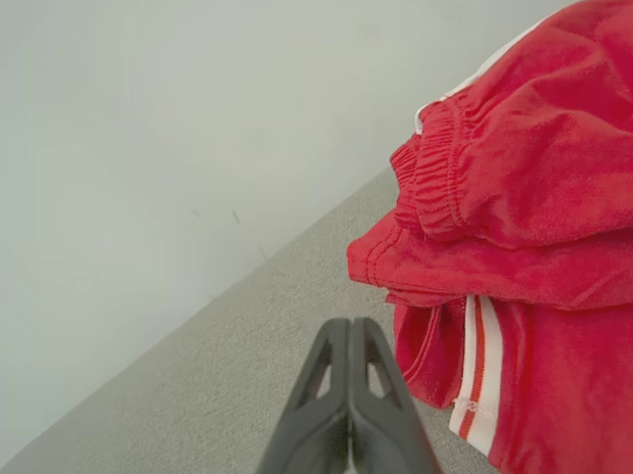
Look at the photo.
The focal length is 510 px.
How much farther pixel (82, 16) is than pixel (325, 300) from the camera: 0.185 meters.
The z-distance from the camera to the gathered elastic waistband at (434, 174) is 0.177 meters.
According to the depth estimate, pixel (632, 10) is 0.197 meters from the camera.
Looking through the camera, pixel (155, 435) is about 0.394 meters away.
